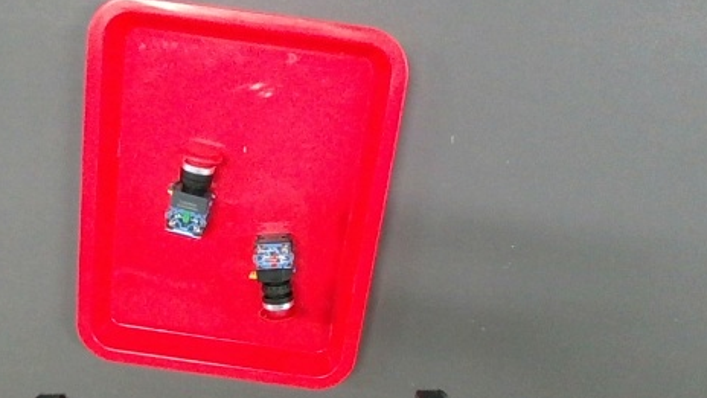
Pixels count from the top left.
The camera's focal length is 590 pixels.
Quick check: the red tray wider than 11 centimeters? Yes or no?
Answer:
Yes.
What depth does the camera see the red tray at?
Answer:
Roughly 51.0 centimeters from the viewpoint.
